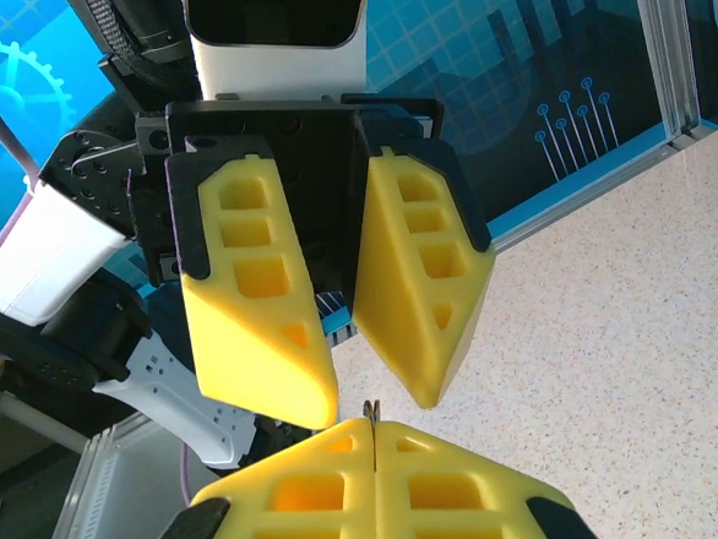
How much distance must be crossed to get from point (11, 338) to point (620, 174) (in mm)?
814

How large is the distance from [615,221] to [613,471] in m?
0.360

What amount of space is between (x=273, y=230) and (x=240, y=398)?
37 millimetres

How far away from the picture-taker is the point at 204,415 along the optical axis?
0.517m

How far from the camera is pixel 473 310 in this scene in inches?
4.23

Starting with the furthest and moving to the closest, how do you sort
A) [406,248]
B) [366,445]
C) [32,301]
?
[32,301]
[406,248]
[366,445]

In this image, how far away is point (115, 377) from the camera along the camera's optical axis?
435 millimetres

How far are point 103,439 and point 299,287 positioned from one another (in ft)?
3.598

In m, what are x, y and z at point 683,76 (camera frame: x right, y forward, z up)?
(0.488, 0.702, 0.290)

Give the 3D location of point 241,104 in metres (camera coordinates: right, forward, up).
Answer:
(-0.033, 0.136, 0.047)

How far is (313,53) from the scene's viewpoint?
0.459 feet

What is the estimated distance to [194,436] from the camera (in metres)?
0.520

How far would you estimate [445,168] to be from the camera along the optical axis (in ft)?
0.430

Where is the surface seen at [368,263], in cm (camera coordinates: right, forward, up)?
(0.3, 13.8, 0.2)

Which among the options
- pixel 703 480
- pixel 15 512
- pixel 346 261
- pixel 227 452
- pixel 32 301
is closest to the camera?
pixel 346 261

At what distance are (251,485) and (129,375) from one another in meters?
0.433

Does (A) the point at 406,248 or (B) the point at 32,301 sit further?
(B) the point at 32,301

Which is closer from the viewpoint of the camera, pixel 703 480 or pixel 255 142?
pixel 255 142

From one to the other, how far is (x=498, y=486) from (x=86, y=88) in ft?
2.395

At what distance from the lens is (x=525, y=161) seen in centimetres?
78.6

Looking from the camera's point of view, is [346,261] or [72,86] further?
[72,86]

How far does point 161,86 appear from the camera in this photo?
0.221m

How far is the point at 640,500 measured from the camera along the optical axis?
0.442m
